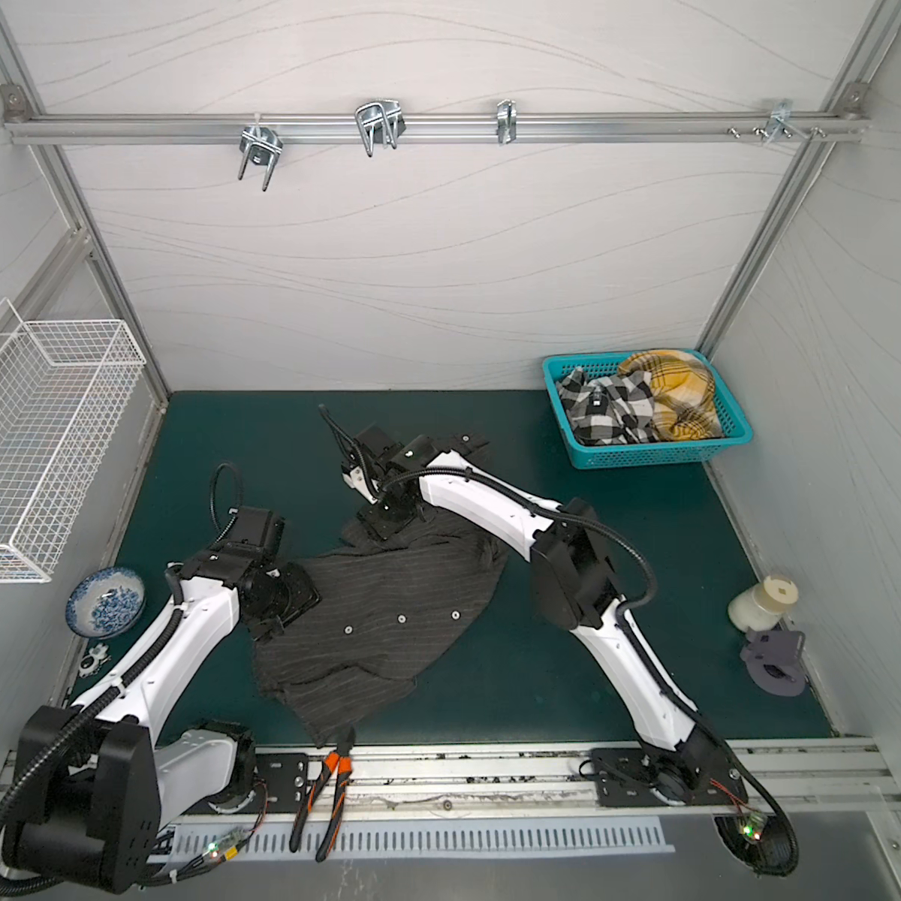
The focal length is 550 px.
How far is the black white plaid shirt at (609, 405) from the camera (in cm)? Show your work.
Real size ~ 17.5 cm
Opposite edges: (565, 407), (653, 403)
Size in pixels = sqrt((653 - 565)**2 + (407 - 403)**2) = 88 px
Depth = focal length * real size / size in pixels = 550 * 17.5 / 88 = 109.4 cm
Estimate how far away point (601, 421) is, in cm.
106.8
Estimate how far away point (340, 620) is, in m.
0.898
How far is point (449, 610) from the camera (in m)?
0.885
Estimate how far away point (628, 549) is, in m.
0.531
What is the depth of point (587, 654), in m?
0.667
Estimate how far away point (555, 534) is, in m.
0.620
